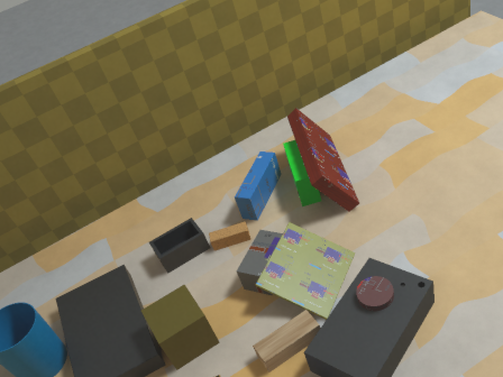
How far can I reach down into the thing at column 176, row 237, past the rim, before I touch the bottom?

approximately 2.8 cm

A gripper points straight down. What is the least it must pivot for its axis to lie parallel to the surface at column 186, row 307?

approximately 90°

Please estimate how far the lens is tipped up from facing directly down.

approximately 50°

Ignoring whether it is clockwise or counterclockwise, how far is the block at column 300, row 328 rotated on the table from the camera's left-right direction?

approximately 30°

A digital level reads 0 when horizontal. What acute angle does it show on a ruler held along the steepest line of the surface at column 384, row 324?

approximately 0°

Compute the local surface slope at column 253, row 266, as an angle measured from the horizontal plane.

approximately 0°

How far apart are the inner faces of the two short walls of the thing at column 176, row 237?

approximately 6.2 cm

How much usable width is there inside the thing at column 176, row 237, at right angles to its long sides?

approximately 3.3 cm

